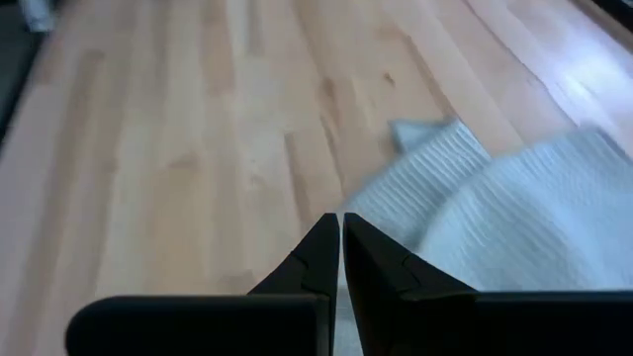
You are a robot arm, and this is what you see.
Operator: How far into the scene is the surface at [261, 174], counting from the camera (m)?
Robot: Around 0.309 m.
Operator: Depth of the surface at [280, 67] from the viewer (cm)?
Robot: That's 38.6 cm.
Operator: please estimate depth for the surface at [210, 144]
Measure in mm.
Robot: I'd say 334 mm.
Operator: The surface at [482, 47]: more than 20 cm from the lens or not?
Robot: yep
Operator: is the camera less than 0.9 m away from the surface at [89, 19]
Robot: yep
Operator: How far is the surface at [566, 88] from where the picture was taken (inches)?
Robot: I'd say 12.8 in.
